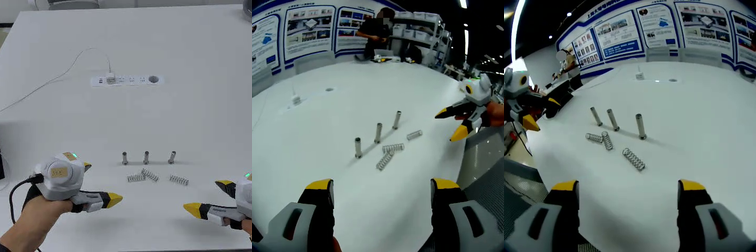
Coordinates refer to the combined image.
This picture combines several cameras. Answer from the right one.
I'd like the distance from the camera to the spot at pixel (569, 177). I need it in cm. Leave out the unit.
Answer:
19.2
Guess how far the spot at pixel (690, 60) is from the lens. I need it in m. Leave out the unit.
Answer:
0.770
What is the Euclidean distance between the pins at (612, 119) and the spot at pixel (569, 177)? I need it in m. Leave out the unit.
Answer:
0.164
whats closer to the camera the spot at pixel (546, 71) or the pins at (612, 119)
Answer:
pins at (612, 119)
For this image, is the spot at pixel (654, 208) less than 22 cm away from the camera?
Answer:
Yes.
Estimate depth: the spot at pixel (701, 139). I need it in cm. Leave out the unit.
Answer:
19.1
